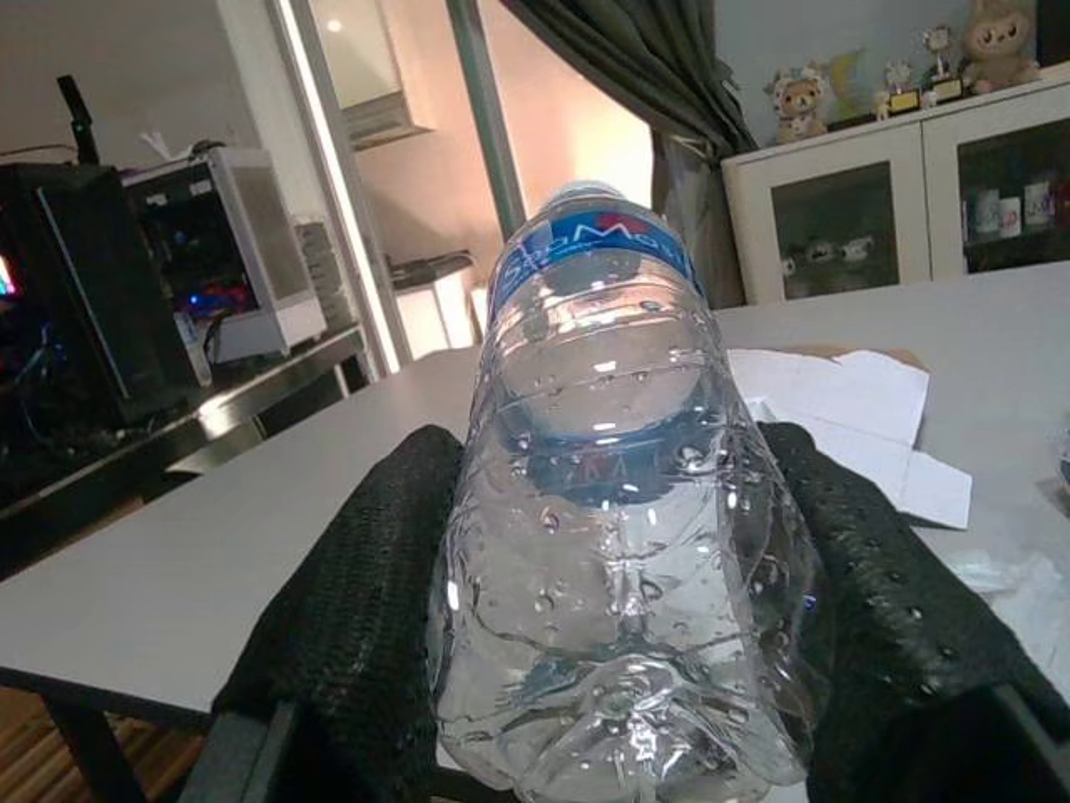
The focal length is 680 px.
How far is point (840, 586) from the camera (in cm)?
6.4
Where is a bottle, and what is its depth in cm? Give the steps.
Pixel: (626, 598)
Edges: (457, 493), (786, 493)
Size in the image = 786 - 457 = 329 px
Physical size: about 3.8 cm
Distance = focal length * physical size / size in the image = 680 * 3.8 / 329 = 7.9 cm
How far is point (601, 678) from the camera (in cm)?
7.1
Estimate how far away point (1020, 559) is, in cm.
26.9
